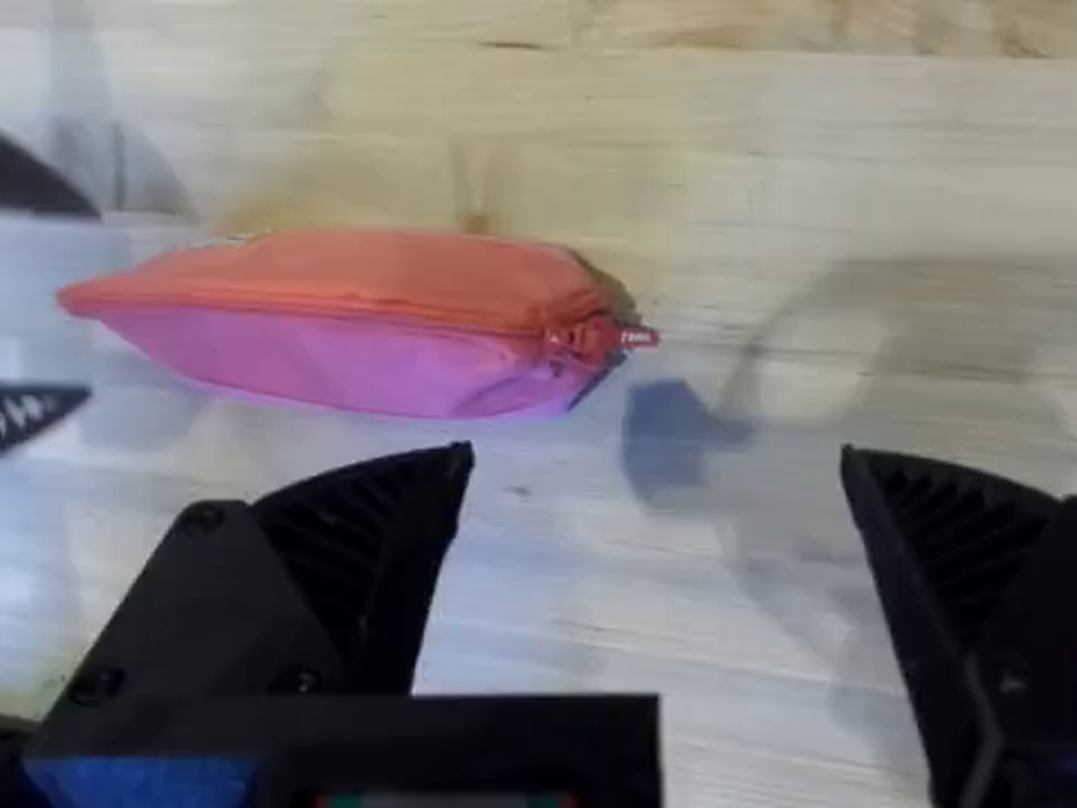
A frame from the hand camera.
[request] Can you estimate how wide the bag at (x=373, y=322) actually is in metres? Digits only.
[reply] 0.078
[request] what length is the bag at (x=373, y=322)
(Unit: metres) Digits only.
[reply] 0.246
